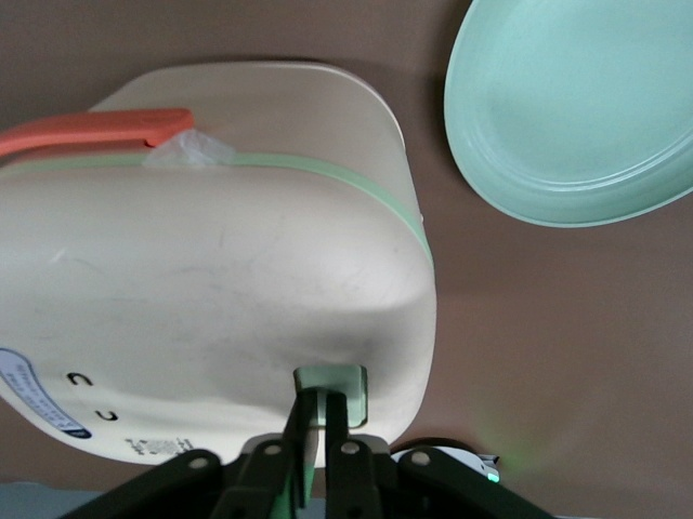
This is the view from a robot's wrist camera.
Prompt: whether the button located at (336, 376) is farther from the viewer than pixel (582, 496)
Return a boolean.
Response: False

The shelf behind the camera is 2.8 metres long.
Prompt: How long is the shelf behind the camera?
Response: The shelf behind the camera is 2.8 metres long.

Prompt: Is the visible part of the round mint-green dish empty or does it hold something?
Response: It is empty.

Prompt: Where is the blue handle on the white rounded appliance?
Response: The handle is orange-red, not blue, and it is at the upper left of the photo.

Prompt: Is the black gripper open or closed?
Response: Mostly closed.

